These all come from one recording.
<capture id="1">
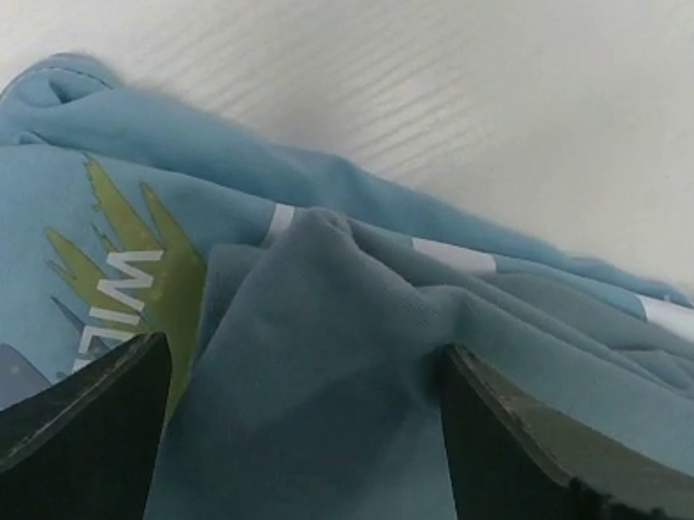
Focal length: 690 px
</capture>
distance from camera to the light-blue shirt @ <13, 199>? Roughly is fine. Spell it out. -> Seventeen centimetres
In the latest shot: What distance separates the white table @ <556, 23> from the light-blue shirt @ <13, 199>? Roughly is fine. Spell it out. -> Fifteen centimetres
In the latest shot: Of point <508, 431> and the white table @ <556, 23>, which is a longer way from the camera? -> The white table @ <556, 23>
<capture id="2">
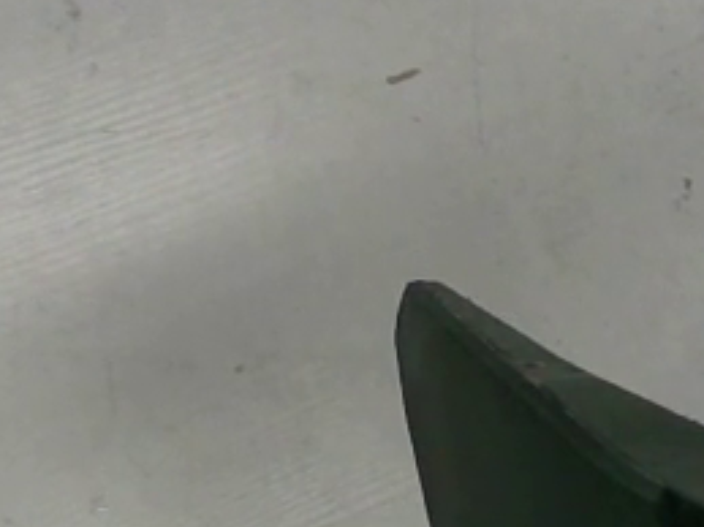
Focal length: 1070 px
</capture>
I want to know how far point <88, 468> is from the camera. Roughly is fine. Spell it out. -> Thirty-nine centimetres
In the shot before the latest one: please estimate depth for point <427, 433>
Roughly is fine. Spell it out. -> Sixteen centimetres
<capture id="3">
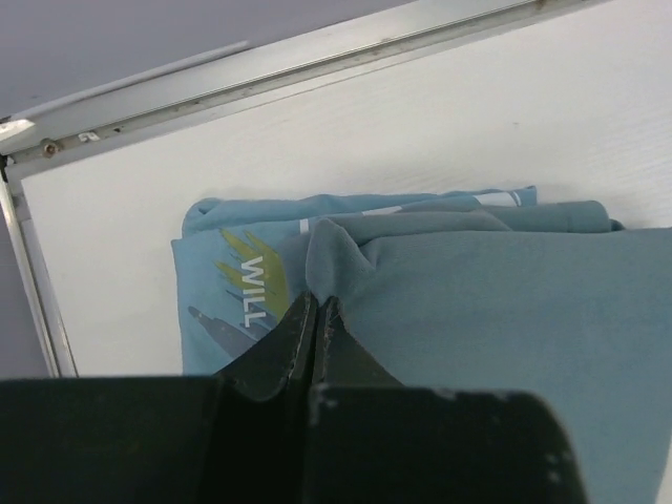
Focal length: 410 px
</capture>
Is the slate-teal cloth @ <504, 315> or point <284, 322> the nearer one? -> Point <284, 322>
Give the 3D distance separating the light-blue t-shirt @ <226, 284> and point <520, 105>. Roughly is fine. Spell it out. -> Twenty centimetres
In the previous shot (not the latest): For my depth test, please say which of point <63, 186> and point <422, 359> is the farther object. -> Point <63, 186>
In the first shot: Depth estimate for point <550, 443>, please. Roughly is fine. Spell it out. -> Nine centimetres
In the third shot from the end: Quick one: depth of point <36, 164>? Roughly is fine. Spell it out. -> Seventeen centimetres
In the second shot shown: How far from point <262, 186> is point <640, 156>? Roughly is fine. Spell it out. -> Fourteen centimetres
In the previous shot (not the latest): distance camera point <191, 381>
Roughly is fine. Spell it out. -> Thirty-nine centimetres
